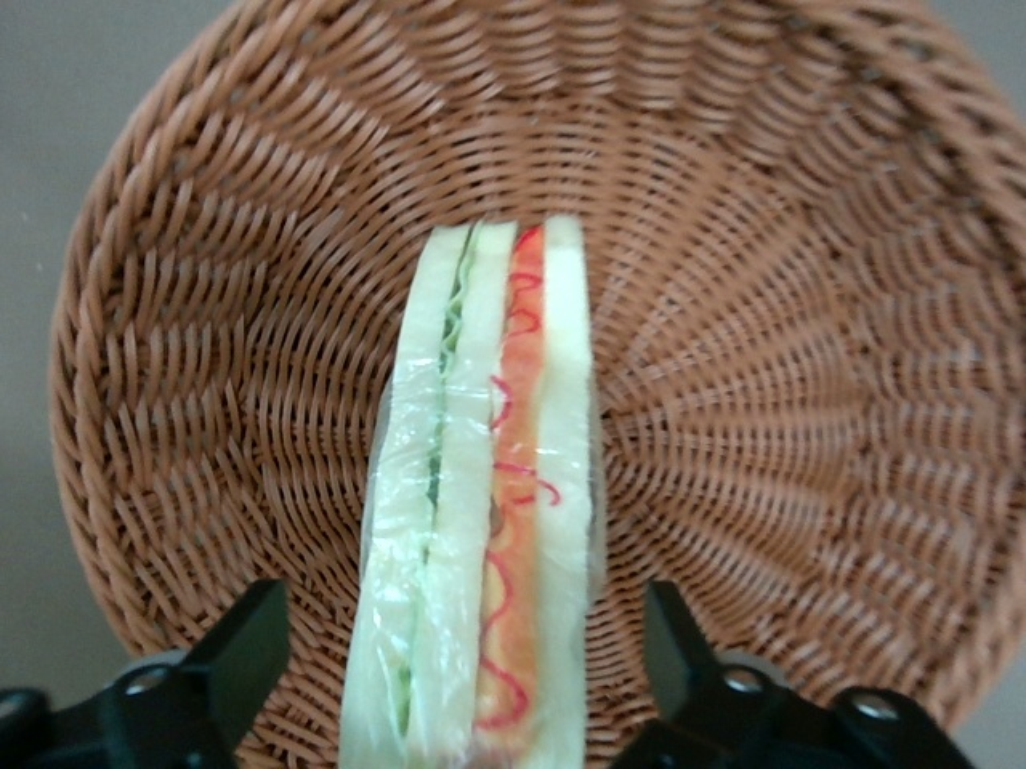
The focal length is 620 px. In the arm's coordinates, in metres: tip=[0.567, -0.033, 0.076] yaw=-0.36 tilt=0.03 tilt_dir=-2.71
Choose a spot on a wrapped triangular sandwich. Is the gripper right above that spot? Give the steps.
Wrapped triangular sandwich: pixel (483, 531)
Going straight down, the gripper lands at: (471, 591)
Gap right in the picture ≈ 0.006 m
Gap up in the picture ≈ 0.028 m
Picture right, in the arm's axes = (cos(yaw), sin(yaw)) = (cos(-0.36), sin(-0.36)) = (0.936, -0.352)
Picture up, in the arm's axes = (-sin(yaw), cos(yaw)) = (0.352, 0.936)
Move = gap right · picture right + gap up · picture up = 0.006 · (0.936, -0.352) + 0.028 · (0.352, 0.936) = (0.015, 0.024) m
Target = tip + move = (0.567, -0.033) + (0.015, 0.024) = (0.582, -0.009) m
Distance to move = √(0.015² + 0.024²) = 0.028 m
Lined up (within 0.02 m)? 0.028 ≥ 0.02, so no
